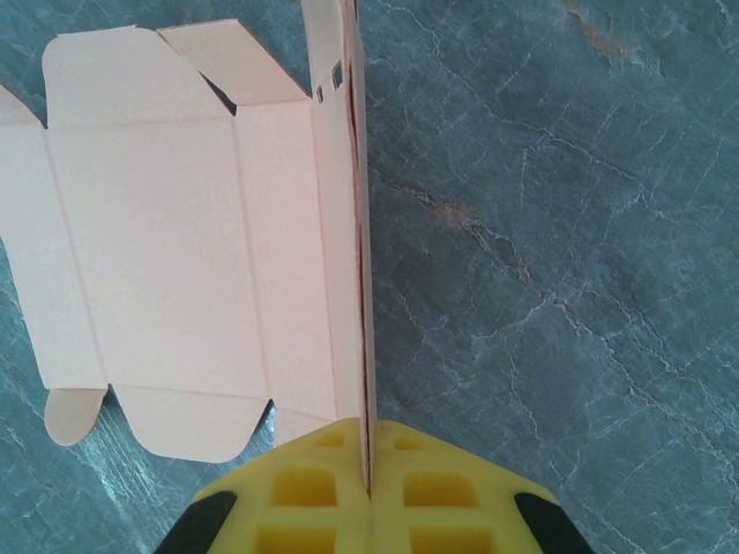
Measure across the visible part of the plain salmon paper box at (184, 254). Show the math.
Real size ≈ 22.5 cm
Endpoints: (177, 27), (192, 459)
Size in pixels = √((192 − 177)² + (459 − 27)²) = 432 px
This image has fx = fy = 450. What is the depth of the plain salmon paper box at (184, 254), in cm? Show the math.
Distance from the camera = focal length × real size / size in pixels = 450 × 22.5 / 432 = 23.4 cm
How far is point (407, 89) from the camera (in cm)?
21.3
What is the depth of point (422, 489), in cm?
7.2
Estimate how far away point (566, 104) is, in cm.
20.4
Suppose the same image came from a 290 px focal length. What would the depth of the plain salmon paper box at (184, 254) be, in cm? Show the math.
Distance from the camera = focal length × real size / size in pixels = 290 × 22.5 / 432 = 15.1 cm
